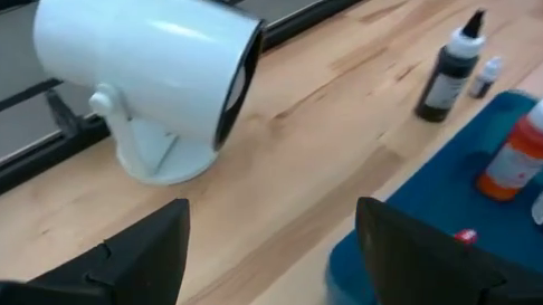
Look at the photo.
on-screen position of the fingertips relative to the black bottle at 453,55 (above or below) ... below
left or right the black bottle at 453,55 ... right
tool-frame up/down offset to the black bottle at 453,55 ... up: 2.7 cm
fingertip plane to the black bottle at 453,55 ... 24.3 cm
